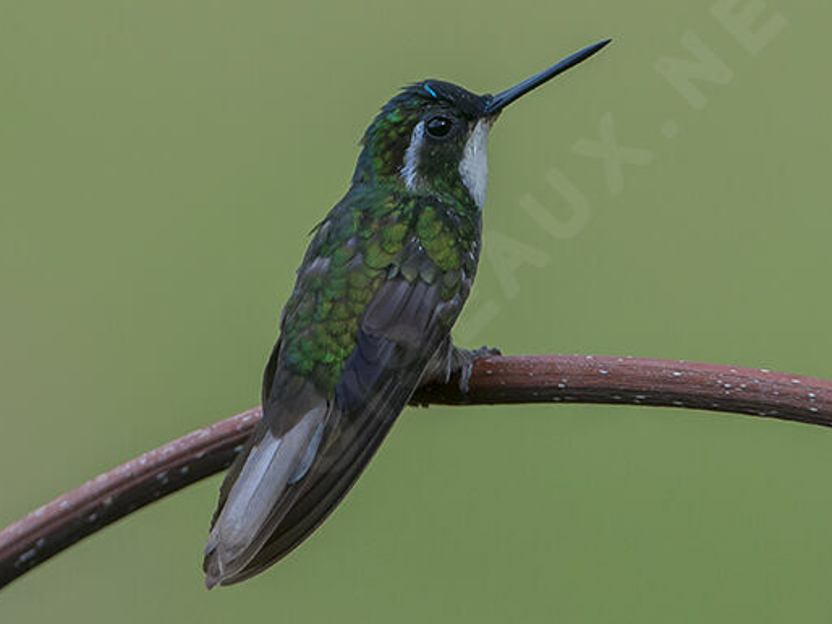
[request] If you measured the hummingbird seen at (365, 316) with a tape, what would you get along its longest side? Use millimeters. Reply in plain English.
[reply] In real life, the hummingbird seen at (365, 316) is about 99 mm long.
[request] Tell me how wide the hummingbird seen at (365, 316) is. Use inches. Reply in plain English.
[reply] The hummingbird seen at (365, 316) measures 1.2 in across.
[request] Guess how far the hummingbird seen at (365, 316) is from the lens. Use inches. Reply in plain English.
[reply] The distance from the camera to the hummingbird seen at (365, 316) is 10.5 in.
